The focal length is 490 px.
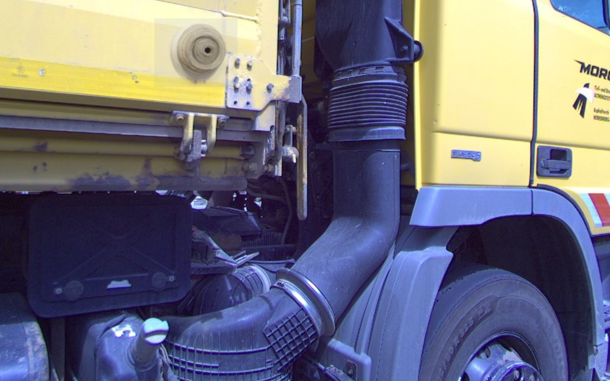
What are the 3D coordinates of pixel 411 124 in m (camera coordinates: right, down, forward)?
(0.35, -0.21, 1.68)

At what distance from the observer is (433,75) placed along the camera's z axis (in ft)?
4.91

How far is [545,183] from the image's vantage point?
2.09 meters

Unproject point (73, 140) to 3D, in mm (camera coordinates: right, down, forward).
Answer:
(-574, -119, 1153)

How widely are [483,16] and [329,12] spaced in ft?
1.68

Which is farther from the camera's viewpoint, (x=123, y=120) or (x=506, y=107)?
(x=506, y=107)

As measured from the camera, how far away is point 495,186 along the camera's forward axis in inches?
71.2

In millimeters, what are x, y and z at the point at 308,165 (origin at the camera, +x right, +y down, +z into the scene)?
(13, -104, 2093)

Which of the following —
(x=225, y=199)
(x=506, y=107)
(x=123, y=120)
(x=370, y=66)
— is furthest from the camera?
(x=225, y=199)

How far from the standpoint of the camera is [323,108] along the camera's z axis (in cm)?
176

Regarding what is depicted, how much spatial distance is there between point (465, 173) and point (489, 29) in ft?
1.46

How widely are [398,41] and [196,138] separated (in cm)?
97

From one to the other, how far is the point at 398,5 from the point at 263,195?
1247 millimetres

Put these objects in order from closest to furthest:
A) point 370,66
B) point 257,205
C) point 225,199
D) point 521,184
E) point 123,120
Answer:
point 123,120 < point 370,66 < point 521,184 < point 257,205 < point 225,199

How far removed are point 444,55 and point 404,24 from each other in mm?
173

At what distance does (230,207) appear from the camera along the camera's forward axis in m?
3.30

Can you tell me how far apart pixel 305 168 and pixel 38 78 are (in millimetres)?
1194

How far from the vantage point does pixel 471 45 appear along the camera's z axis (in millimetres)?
1624

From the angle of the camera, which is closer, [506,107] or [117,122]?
[117,122]

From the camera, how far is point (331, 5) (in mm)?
1958

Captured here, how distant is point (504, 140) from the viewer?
68.5 inches

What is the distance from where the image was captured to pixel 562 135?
214 cm

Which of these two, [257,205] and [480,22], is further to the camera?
[257,205]
